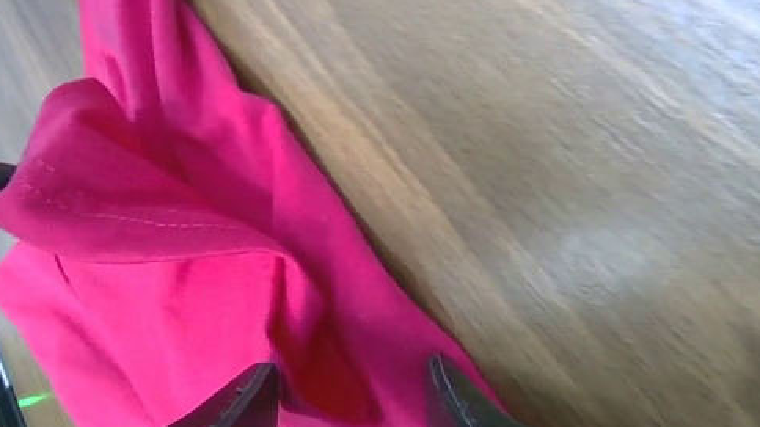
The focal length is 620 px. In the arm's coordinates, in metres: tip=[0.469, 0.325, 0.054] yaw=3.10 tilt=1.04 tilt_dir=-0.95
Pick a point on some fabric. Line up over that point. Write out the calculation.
Fabric: at (189, 251)
Going straight down, the gripper lands at: (386, 363)
Error right in the image: about -0.040 m
Error up in the image: about 0.029 m
Image right, in the arm's axes = (cos(yaw), sin(yaw)) = (cos(3.10), sin(3.10)) = (-0.999, 0.042)
Image up, in the arm's axes = (-sin(yaw), cos(yaw)) = (-0.042, -0.999)
Move = error right * image right + error up * image up = -0.040 * (-0.999, 0.042) + 0.029 * (-0.042, -0.999) = (0.039, -0.031) m
Goal = tip + move = (0.469, 0.325) + (0.039, -0.031) = (0.508, 0.294) m
Distance to move = sqrt(0.039^2 + (-0.031)^2) = 0.050 m
Lined up before moving (within 0.02 m)? 0.050 >= 0.02, so no
